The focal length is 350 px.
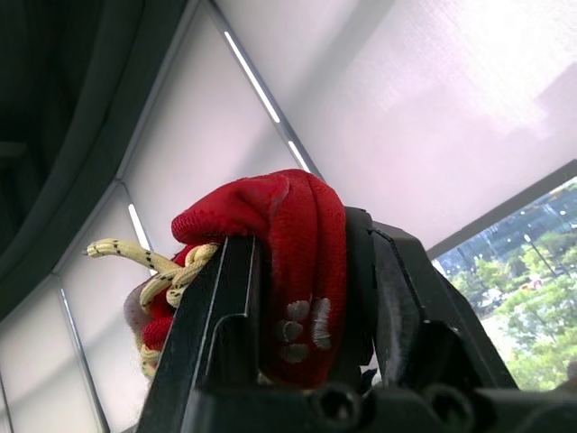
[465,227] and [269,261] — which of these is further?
[465,227]

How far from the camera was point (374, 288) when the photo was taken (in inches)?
3.23

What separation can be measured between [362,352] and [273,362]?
0.02 meters

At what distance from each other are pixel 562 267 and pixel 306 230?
0.97 meters

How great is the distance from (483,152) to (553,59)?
225 millimetres

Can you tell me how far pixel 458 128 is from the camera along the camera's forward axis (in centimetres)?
88.6

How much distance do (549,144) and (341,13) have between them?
671 mm

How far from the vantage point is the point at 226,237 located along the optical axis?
0.08 metres

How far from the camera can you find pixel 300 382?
0.282 feet

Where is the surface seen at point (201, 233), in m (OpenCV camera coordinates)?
(-0.021, 0.004, 0.085)

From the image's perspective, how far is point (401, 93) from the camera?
3.173ft

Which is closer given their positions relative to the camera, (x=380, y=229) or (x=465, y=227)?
(x=380, y=229)

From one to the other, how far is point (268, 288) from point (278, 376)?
0.02 meters

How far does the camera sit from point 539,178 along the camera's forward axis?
2.586 ft

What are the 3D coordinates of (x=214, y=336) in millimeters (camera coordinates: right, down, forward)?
(-13, 21, 62)

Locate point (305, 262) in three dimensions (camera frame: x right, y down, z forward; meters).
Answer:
(0.003, 0.010, 0.081)

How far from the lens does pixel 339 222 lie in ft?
0.29

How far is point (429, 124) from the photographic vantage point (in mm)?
931

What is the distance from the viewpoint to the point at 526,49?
75.4cm

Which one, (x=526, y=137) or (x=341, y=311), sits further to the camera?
(x=526, y=137)

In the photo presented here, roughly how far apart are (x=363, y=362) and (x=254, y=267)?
3.7 centimetres
